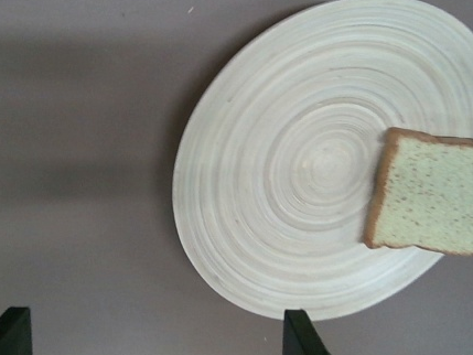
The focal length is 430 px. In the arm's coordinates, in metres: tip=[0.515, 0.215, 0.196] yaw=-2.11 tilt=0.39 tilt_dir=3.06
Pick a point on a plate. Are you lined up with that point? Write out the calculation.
Plate: pixel (277, 157)
Where the gripper would land: (127, 129)
Error right in the image: about 0.126 m
Error up in the image: about -0.034 m
Image right, in the arm's axes = (cos(yaw), sin(yaw)) = (cos(-2.11), sin(-2.11)) = (-0.513, -0.858)
Image up, in the arm's axes = (-sin(yaw), cos(yaw)) = (0.858, -0.513)
Move = error right * image right + error up * image up = 0.126 * (-0.513, -0.858) + (-0.034) * (0.858, -0.513) = (-0.094, -0.091) m
New position = tip + move = (0.515, 0.215) + (-0.094, -0.091) = (0.421, 0.124) m
Distance to move = sqrt((-0.094)^2 + (-0.091)^2) = 0.131 m
Lined up (within 0.02 m)? 0.131 >= 0.02, so no
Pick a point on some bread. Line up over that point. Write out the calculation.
Bread: pixel (451, 195)
Where the gripper would land: (127, 129)
Error right in the image: about 0.279 m
Error up in the image: about -0.072 m
Image right, in the arm's axes = (cos(yaw), sin(yaw)) = (cos(-2.11), sin(-2.11)) = (-0.513, -0.858)
Image up, in the arm's axes = (-sin(yaw), cos(yaw)) = (0.858, -0.513)
Move = error right * image right + error up * image up = 0.279 * (-0.513, -0.858) + (-0.072) * (0.858, -0.513) = (-0.205, -0.202) m
New position = tip + move = (0.515, 0.215) + (-0.205, -0.202) = (0.310, 0.013) m
Distance to move = sqrt((-0.205)^2 + (-0.202)^2) = 0.288 m
Lined up before the move (within 0.02 m)? 0.288 >= 0.02, so no
